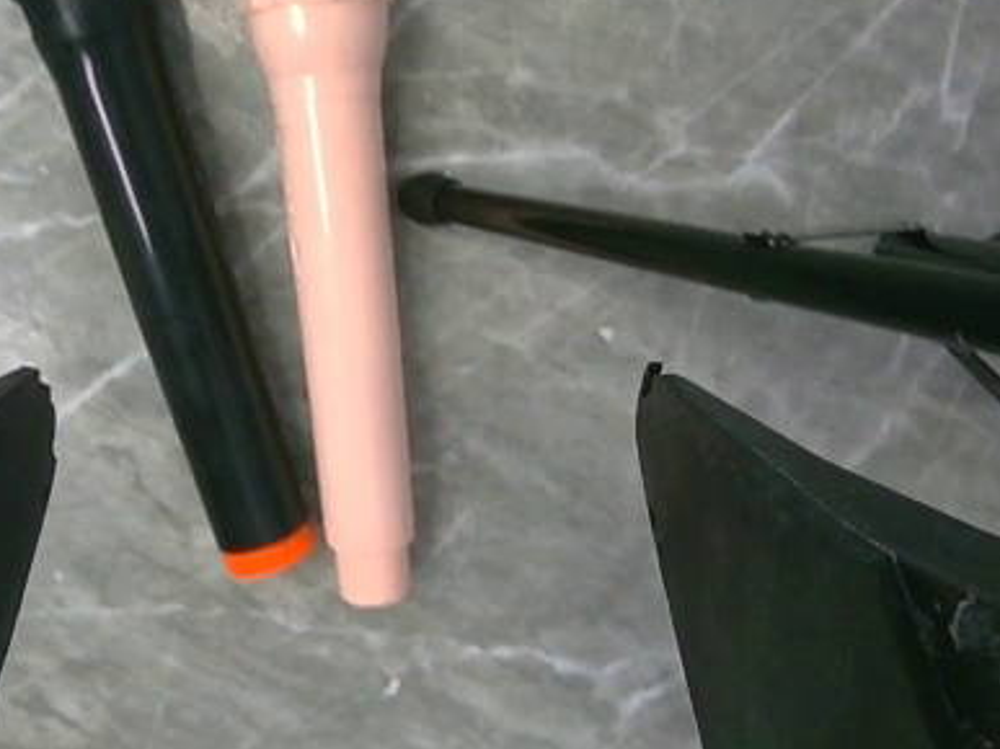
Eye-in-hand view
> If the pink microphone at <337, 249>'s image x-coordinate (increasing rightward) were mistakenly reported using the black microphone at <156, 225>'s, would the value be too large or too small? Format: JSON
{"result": "too small"}
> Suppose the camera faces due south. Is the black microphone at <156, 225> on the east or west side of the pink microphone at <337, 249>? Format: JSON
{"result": "east"}
